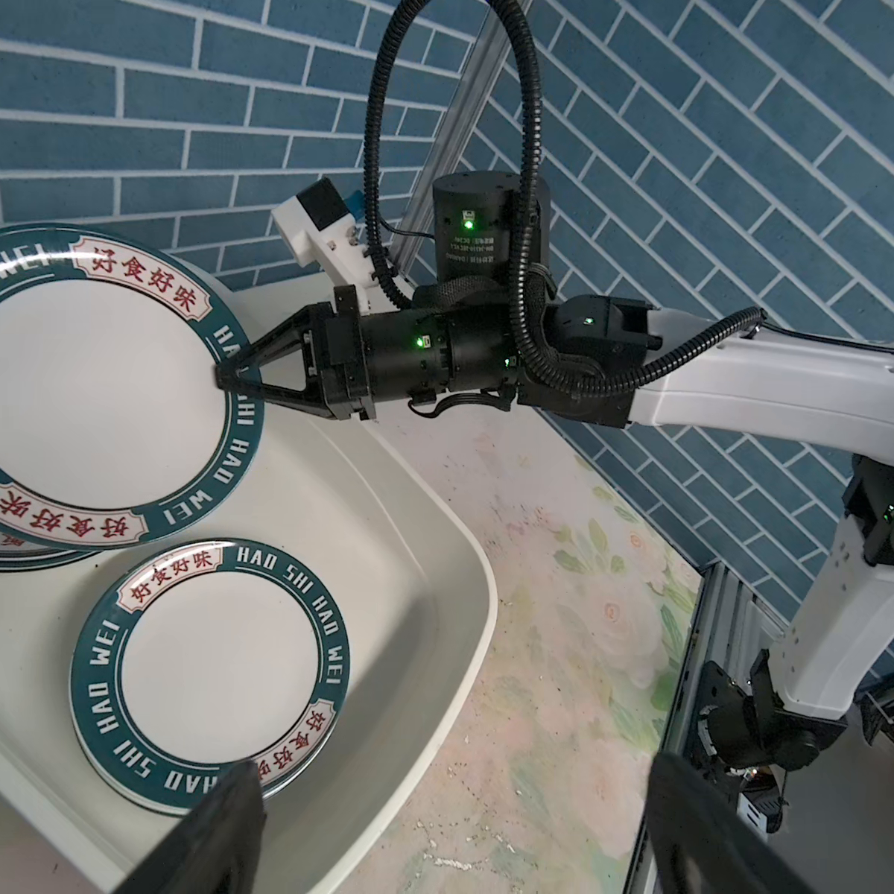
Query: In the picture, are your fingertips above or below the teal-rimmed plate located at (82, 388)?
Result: Below.
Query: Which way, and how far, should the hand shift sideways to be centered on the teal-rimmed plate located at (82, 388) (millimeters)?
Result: Left by 219 mm.
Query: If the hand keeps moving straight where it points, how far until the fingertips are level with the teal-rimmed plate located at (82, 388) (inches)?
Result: Approximately 9.3 in.
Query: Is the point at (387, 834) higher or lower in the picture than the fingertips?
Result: Lower.
